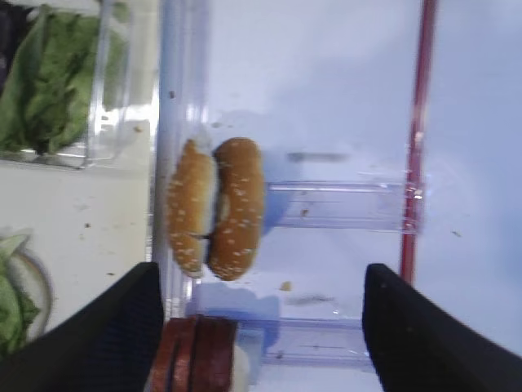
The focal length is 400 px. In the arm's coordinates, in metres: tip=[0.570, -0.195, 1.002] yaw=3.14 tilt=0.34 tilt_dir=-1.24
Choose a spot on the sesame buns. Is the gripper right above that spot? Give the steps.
Sesame buns: pixel (241, 204)
Going straight down, the gripper lands at: (288, 211)
Error right in the picture ≈ -0.023 m
Error up in the picture ≈ 0.015 m
Picture right, in the arm's axes = (cos(yaw), sin(yaw)) = (cos(3.14), sin(3.14)) = (-1.000, 0.002)
Picture up, in the arm's axes = (-sin(yaw), cos(yaw)) = (-0.002, -1.000)
Move = error right * picture right + error up * picture up = -0.023 * (-1.000, 0.002) + 0.015 * (-0.002, -1.000) = (0.023, -0.015) m
Target = tip + move = (0.570, -0.195) + (0.023, -0.015) = (0.593, -0.210) m
Length of the move = sqrt(0.023^2 + (-0.015)^2) = 0.027 m
Lined up (within 0.02 m)? 0.027 >= 0.02, so no
